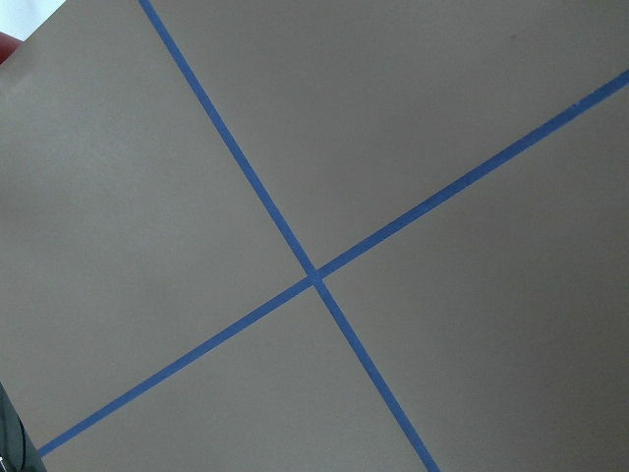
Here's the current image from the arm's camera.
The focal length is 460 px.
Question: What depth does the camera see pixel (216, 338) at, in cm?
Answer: 45.6 centimeters

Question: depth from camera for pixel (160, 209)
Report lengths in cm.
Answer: 46.6 centimeters

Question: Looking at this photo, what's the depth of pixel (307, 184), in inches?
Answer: 16.8 inches

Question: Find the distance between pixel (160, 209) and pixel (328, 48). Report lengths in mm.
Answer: 228 millimeters

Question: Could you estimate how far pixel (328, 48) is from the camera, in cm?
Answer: 41.7 centimeters

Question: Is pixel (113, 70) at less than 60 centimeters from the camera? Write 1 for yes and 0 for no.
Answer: 1

